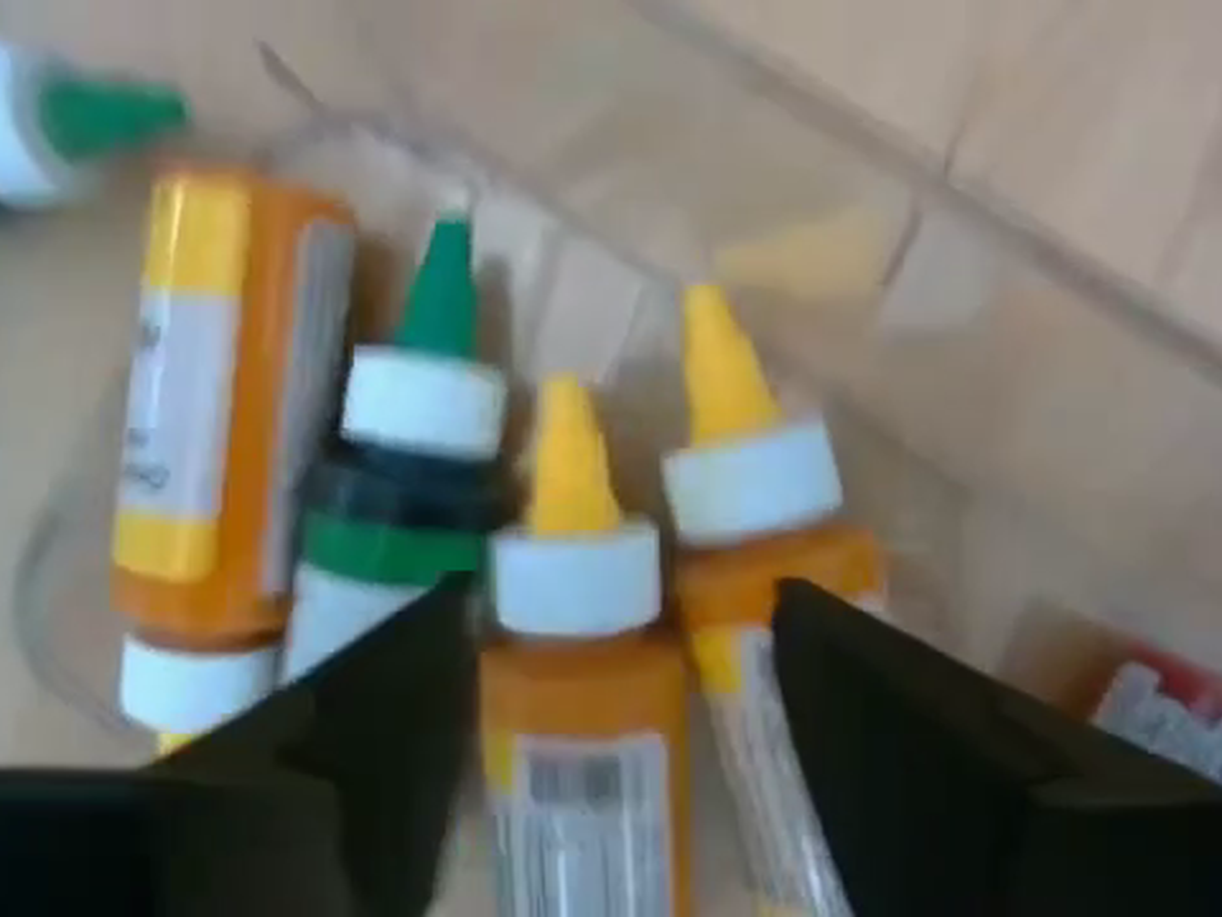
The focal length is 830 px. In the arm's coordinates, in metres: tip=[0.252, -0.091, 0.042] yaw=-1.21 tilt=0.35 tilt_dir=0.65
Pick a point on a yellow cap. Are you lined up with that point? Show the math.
Yellow cap: at (576, 612)
Going straight down, the gripper lands at: (623, 588)
Gap right in the image ~ -0.008 m
Gap up in the image ~ -0.003 m
Image right, in the arm's axes = (cos(yaw), sin(yaw)) = (cos(-1.21), sin(-1.21)) = (0.353, -0.936)
Image up, in the arm's axes = (-sin(yaw), cos(yaw)) = (0.936, 0.353)
Move = gap right * image right + gap up * image up = -0.008 * (0.353, -0.936) + (-0.003) * (0.936, 0.353) = (-0.006, 0.006) m
Target = tip + move = (0.252, -0.091) + (-0.006, 0.006) = (0.246, -0.085) m
Distance to move = sqrt((-0.006)**2 + 0.006**2) = 0.008 m
Lined up (within 0.02 m)? 0.008 < 0.02, so yes
